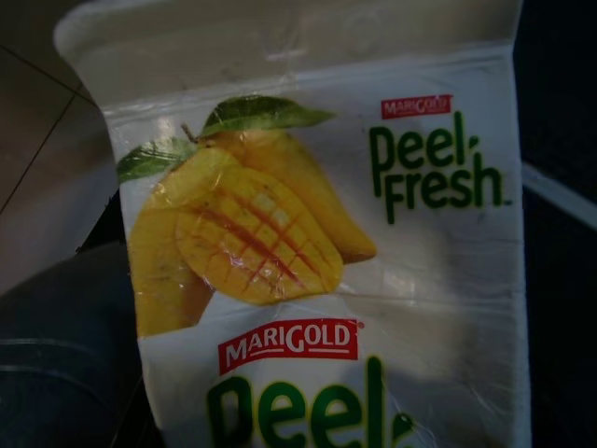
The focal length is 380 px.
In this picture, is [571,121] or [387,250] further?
[571,121]

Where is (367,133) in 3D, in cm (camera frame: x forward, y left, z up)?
(6.1, -1.1, 1.4)

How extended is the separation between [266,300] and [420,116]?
0.040 meters

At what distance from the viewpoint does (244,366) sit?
6.5cm

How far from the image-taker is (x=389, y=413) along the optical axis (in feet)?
0.227

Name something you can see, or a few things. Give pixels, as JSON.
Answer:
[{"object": "mango juice carton", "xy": [317, 253]}]

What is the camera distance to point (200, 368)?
65mm

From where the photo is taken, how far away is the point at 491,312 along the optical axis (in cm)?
6.5

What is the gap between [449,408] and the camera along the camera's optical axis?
6.4cm

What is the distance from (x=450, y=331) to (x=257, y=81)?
0.172ft

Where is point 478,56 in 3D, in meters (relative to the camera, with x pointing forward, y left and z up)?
(0.061, -0.029, 0.026)

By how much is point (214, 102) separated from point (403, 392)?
0.191ft

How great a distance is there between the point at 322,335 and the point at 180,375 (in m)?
0.025

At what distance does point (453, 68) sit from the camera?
6.1 centimetres

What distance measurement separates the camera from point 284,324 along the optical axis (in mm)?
66

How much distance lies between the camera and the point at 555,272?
87 mm

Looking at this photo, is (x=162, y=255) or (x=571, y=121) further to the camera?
(x=571, y=121)
